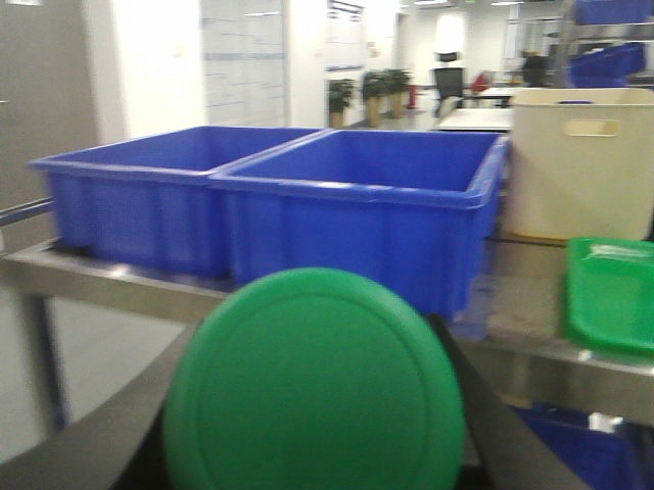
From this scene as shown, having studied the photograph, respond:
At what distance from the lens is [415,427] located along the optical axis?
0.264ft

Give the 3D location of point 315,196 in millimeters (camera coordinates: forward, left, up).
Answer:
(619, -2, 33)

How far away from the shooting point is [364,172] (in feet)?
3.42

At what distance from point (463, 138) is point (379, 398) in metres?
0.91

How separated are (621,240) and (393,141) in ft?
1.41

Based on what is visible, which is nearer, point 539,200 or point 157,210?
point 157,210

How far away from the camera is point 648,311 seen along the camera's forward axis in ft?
1.98

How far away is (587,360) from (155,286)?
0.54 metres

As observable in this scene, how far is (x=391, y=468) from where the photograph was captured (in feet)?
0.26

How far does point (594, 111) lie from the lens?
29.99 inches

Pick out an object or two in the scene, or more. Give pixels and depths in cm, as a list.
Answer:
- green button [312,398]: 8.3 cm

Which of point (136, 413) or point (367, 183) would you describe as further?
point (367, 183)

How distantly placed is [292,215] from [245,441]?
1.866ft

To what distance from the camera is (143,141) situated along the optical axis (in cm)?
98.2

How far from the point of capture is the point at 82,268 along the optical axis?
2.545ft

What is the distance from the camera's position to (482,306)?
0.64m

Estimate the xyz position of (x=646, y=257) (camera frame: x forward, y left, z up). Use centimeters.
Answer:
(74.2, -48.6, -5.0)

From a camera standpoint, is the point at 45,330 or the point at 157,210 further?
the point at 45,330
